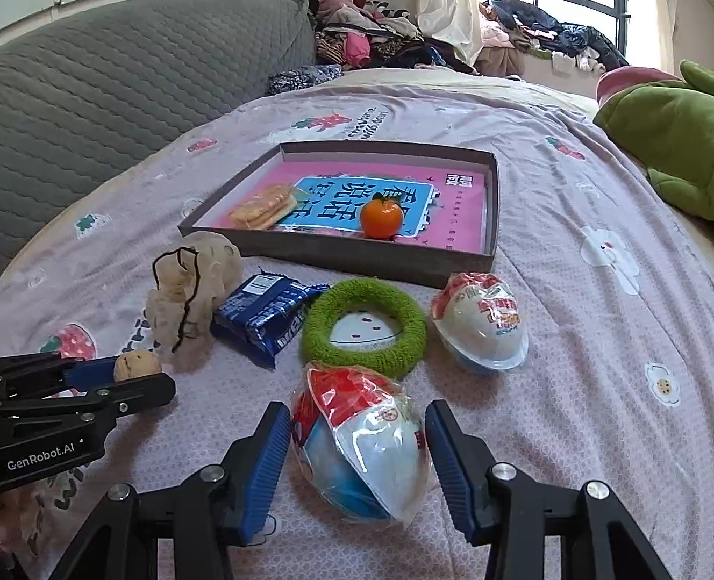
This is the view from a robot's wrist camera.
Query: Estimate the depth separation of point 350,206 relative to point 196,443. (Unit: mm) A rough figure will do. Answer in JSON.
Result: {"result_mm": 186}
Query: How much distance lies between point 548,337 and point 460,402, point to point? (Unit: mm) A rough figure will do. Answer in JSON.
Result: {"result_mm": 80}
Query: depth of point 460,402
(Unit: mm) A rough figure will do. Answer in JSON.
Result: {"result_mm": 166}
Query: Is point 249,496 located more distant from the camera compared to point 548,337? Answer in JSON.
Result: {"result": false}
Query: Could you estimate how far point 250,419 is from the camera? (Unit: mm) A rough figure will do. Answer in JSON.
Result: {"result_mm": 165}
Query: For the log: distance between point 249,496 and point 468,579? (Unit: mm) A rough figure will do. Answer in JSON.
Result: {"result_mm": 108}
